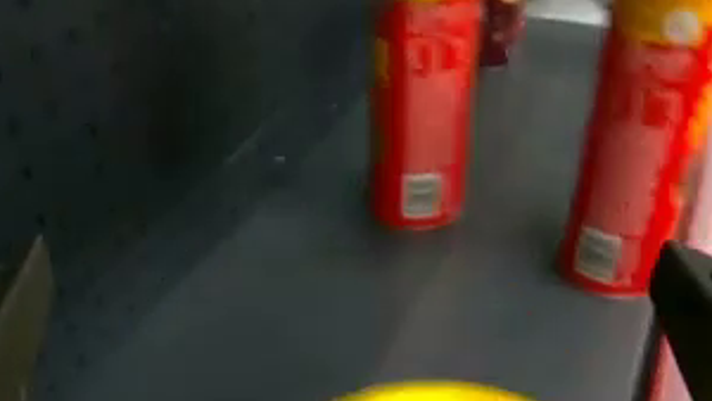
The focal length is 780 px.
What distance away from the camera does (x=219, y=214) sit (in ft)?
1.878

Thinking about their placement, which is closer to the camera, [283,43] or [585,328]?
[585,328]

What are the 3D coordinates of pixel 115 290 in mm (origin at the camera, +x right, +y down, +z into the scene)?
(-148, 56, 470)

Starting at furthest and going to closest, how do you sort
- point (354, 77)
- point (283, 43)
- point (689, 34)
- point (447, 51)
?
point (354, 77), point (283, 43), point (447, 51), point (689, 34)

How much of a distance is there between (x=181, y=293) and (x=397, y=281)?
0.491 feet

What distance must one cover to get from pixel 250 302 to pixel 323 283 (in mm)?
53

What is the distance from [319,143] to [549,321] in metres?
0.295

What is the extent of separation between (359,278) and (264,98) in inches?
6.49

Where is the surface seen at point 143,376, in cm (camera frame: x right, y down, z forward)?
(-13.0, 10.8, 46.3)

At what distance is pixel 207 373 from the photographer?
1.516 feet

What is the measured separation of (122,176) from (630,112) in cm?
29.0

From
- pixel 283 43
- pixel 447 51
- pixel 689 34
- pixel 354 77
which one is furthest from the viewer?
pixel 354 77

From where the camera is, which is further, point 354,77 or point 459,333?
point 354,77

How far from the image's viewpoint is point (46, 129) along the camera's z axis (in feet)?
1.309

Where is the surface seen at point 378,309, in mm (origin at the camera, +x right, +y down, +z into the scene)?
(15, 73, 512)

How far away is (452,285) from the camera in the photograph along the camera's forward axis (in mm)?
529

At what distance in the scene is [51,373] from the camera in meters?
0.426

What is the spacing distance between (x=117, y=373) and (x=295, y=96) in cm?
28.7

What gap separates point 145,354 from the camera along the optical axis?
47.8 centimetres

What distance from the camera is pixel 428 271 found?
54.4cm

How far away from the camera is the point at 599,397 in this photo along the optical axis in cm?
43.3

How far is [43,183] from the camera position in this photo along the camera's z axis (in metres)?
0.402

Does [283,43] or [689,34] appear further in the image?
[283,43]
